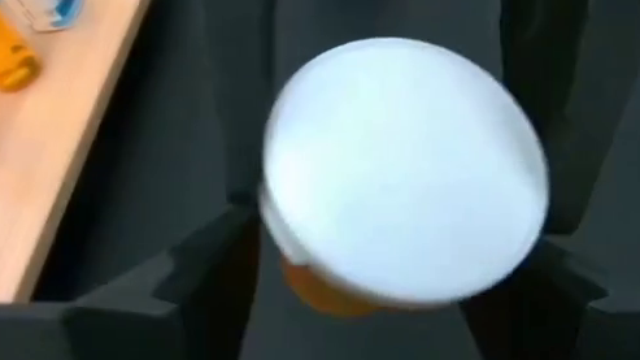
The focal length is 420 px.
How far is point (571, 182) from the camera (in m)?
0.067
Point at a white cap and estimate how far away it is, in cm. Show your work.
Pixel: (404, 199)
Endpoints: (268, 127), (543, 218)
Apparent size = √((543 − 268)² + (218 − 127)²) = 290 px
Actual size ≈ 4.3 cm
Distance = focal length × actual size ÷ apparent size = 420 × 4.3 ÷ 290 = 6.2 cm
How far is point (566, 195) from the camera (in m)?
0.068
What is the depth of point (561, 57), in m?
0.074
